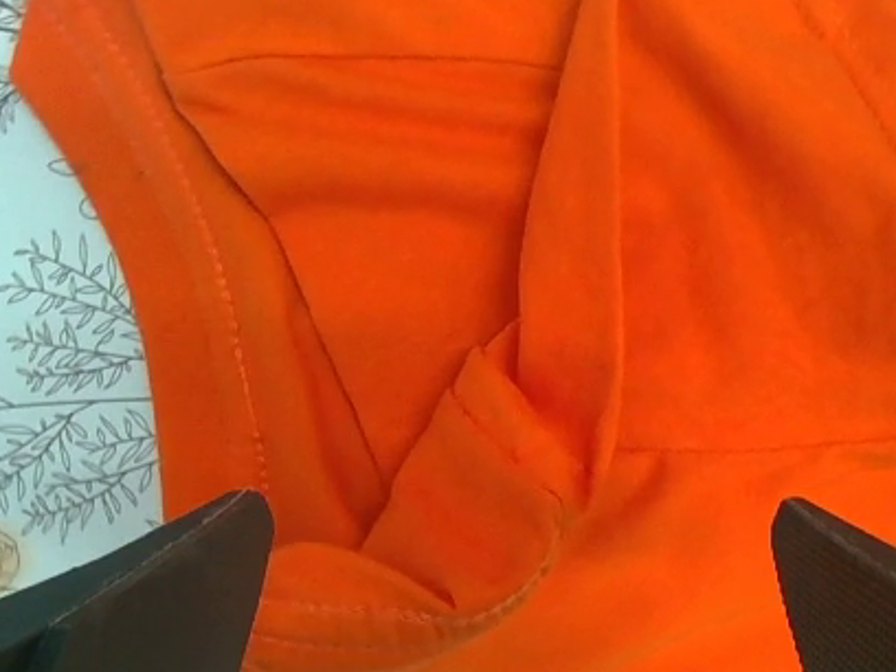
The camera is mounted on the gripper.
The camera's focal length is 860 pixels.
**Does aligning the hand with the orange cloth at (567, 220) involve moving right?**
yes

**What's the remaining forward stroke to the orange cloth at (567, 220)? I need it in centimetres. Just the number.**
7.6

